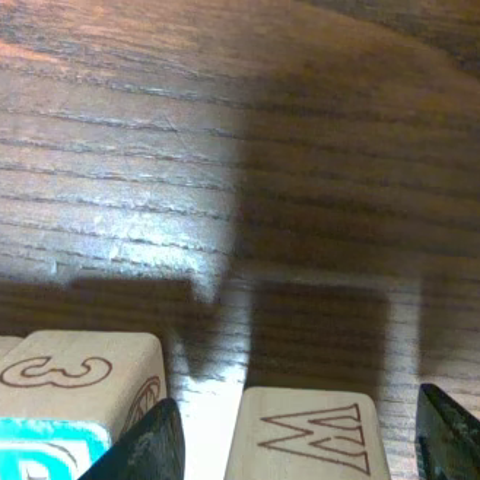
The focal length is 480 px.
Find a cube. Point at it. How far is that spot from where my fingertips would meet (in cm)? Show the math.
Where the fingertips would meet: at (284, 434), depth ≈ 9.5 cm
Cube: at (308, 461), depth ≈ 8.5 cm
Forward = object depth - fingertip depth = 8.5 - 9.5 = -1.0 cm
Right of the fingertips ≈ 0.4 cm
Down from the fingertips ≈ 0.1 cm
Straight-line distance = sqrt(forward^2 + right^2 + down^2) = sqrt((-1.0)^2 + 0.4^2 + 0.1^2) = 1.1 cm
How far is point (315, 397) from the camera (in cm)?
10.2
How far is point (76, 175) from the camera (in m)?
0.094
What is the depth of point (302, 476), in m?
0.081
